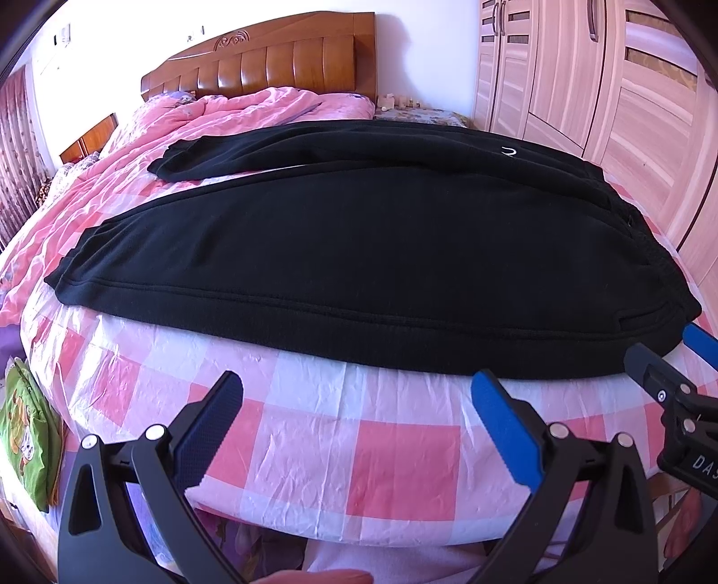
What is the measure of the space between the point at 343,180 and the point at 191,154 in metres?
0.39

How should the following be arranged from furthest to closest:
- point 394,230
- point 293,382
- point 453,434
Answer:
1. point 394,230
2. point 293,382
3. point 453,434

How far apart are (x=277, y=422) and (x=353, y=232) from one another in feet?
0.53

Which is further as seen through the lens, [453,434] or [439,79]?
[439,79]

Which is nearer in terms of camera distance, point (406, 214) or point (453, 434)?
point (453, 434)

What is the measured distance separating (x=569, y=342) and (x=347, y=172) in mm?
285

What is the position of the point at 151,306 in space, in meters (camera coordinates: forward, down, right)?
(0.197, 0.008, -0.183)

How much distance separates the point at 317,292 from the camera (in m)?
0.19

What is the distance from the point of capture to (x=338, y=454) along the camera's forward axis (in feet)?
0.44

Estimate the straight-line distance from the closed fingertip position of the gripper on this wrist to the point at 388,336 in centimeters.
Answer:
4.5

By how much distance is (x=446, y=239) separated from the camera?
8.73 inches

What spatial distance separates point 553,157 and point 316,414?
0.53 metres

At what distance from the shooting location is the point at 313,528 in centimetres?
10.6

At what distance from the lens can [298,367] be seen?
16.7cm

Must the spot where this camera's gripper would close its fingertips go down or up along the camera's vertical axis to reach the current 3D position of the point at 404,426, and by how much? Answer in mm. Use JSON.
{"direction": "down", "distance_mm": 38}

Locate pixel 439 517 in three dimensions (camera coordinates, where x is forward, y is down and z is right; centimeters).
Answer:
(10.6, 11.7, 4.4)

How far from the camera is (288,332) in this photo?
17.7 cm

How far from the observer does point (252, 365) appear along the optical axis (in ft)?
0.55

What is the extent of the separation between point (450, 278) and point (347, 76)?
1598 mm

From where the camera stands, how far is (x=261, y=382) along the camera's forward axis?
161 mm

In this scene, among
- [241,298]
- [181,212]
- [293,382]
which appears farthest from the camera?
[181,212]

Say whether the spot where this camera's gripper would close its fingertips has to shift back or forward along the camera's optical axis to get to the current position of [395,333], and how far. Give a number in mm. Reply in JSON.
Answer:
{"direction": "forward", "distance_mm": 40}

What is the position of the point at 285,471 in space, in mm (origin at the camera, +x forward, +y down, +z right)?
(127, 96, -39)

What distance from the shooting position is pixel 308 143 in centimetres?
32.7

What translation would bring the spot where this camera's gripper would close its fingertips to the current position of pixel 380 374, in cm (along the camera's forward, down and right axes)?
(3.2, 1.2, 1.5)

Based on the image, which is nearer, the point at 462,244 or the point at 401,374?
the point at 401,374

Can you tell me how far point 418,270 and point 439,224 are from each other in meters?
0.06
